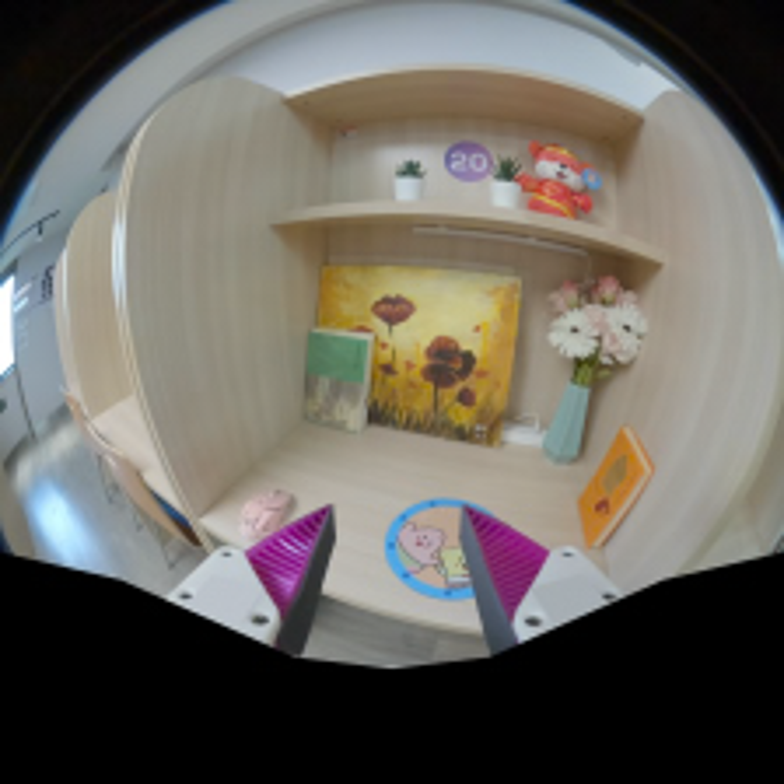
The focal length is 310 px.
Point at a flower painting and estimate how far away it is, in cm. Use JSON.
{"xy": [446, 337], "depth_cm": 68.3}
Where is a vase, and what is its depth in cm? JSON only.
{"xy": [565, 435], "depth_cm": 59.6}
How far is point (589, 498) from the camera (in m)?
0.472
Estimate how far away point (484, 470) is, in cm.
63.7
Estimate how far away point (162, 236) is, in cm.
29.6
